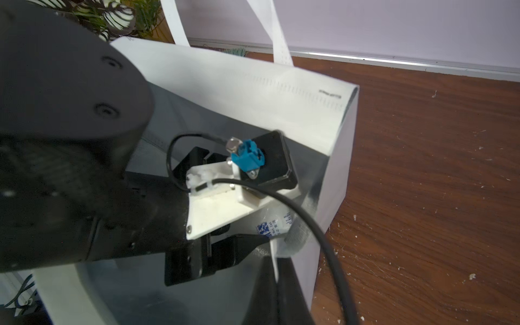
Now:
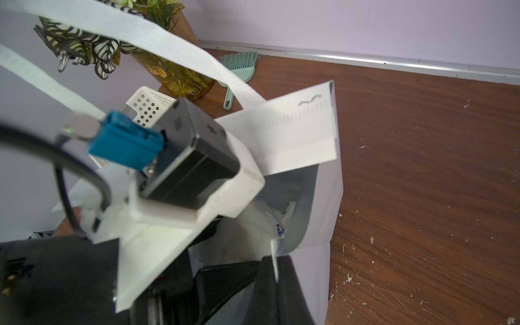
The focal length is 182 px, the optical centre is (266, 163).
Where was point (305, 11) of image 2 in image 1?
[289, 10]
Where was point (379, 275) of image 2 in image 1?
[362, 247]
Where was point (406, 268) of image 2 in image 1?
[385, 240]
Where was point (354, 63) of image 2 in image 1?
[336, 59]
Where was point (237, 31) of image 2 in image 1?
[224, 28]
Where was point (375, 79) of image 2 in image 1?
[355, 73]
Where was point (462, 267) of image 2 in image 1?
[432, 235]
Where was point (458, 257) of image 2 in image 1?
[428, 226]
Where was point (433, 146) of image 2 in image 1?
[406, 132]
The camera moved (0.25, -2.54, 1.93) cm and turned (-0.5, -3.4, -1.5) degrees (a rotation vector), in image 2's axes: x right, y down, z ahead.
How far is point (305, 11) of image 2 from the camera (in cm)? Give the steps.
Same point in image 1: (289, 10)
Lens distortion: small, but non-square pixels can throw off triangulation
Estimated depth ~ 42.3 cm
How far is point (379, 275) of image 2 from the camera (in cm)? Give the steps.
Same point in image 1: (362, 247)
Lens distortion: small, but non-square pixels can throw off triangulation
Estimated depth ~ 27.6 cm
